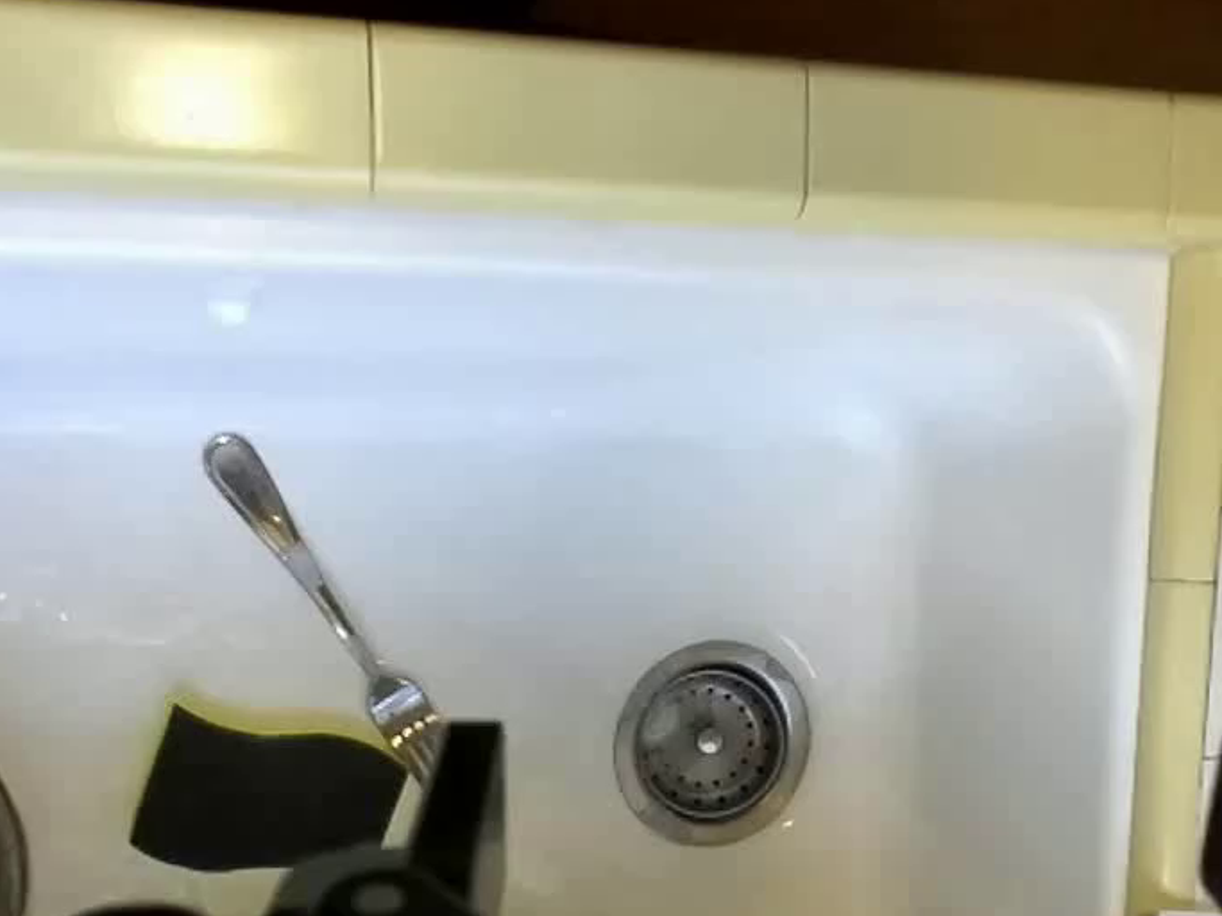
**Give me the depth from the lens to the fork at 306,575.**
0.629 metres

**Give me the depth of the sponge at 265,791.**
0.642 metres

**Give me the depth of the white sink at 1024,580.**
0.643 metres

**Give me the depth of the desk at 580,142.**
0.450 metres

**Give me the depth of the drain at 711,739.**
0.710 metres

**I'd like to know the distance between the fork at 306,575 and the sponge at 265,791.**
0.109 metres

